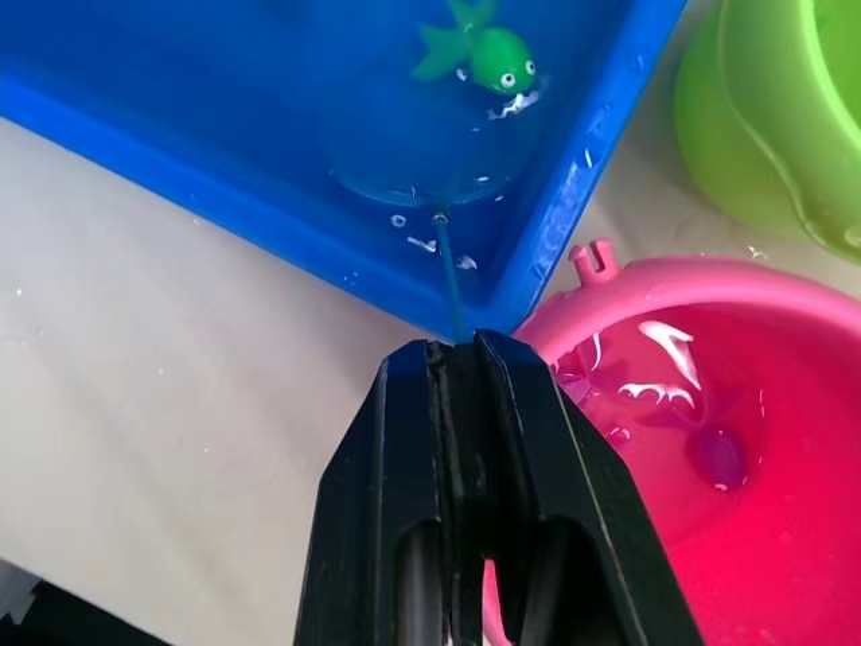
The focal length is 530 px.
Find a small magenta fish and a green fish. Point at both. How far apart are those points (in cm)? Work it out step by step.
Small magenta fish: at (716, 458), depth ≈ 17.3 cm
Green fish: at (490, 58), depth ≈ 16.2 cm
Offset across the image ≈ 14.8 cm
Depth offset = 17.3 − 16.2 = 1.1 cm
Straight-line distance = √(offset across the image² + depth offset²) = √(14.8² + 1.1²) = 14.8 cm
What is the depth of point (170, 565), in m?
0.20
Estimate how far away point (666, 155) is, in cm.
17.2
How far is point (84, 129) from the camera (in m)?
0.15
